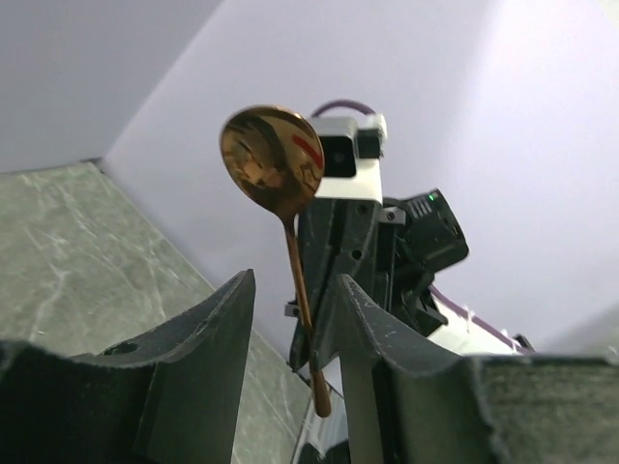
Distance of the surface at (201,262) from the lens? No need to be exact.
About 35 inches
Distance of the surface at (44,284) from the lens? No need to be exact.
About 22 inches
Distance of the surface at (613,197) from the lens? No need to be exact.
About 27 inches
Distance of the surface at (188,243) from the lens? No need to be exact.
About 34 inches
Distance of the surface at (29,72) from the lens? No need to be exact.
About 20 inches
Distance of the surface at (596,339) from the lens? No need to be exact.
About 30 inches
